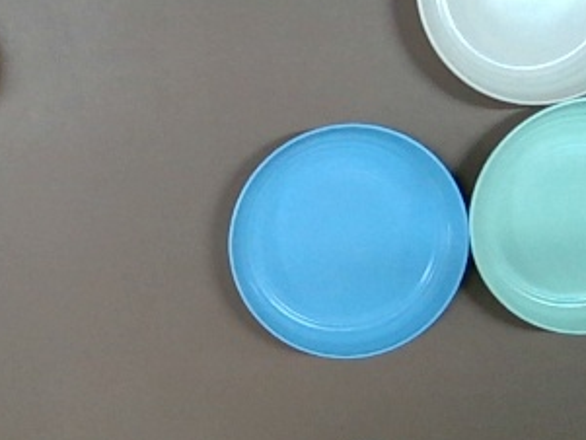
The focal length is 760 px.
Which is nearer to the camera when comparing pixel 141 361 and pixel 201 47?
pixel 201 47

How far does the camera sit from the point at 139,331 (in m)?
0.654

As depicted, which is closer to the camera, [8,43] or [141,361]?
[8,43]

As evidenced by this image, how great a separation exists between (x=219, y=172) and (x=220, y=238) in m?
0.057

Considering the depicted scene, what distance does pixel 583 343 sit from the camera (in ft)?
2.311

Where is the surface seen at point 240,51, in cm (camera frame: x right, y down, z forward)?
(-4.5, -14.0, 62.4)

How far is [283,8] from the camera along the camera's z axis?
24.50 inches

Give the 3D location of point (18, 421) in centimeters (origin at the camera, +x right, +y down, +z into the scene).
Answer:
(-24.6, 18.2, 65.4)

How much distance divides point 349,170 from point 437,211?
3.13 inches

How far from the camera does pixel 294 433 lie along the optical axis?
2.257 ft

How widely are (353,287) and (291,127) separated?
14.6cm

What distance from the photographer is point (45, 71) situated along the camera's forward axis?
23.82 inches

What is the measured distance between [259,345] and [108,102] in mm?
249

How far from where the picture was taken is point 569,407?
0.713m

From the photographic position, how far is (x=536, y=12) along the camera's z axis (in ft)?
2.103

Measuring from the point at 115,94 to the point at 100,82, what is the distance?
16 mm

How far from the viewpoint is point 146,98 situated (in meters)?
0.620

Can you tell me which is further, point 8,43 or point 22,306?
point 22,306

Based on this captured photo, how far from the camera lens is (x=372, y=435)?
0.696m

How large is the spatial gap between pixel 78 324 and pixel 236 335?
0.139 metres

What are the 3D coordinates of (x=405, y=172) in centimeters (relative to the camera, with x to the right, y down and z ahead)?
(9.0, -4.0, 64.5)
